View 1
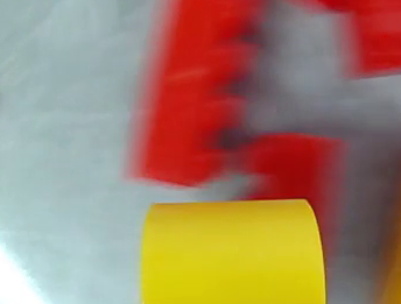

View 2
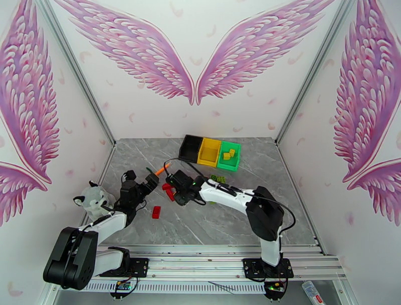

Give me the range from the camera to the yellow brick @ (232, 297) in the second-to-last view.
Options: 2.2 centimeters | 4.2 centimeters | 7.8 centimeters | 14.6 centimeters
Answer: 7.8 centimeters
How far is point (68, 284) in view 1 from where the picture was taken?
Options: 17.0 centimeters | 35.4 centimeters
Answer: 17.0 centimeters
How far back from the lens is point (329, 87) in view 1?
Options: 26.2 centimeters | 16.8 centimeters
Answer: 16.8 centimeters
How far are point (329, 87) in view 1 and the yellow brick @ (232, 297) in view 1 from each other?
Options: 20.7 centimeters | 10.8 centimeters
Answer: 10.8 centimeters
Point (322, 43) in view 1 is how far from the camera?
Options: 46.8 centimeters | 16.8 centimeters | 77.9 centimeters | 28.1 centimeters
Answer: 16.8 centimeters
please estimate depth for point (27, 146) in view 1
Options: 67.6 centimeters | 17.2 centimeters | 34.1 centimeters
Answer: 17.2 centimeters
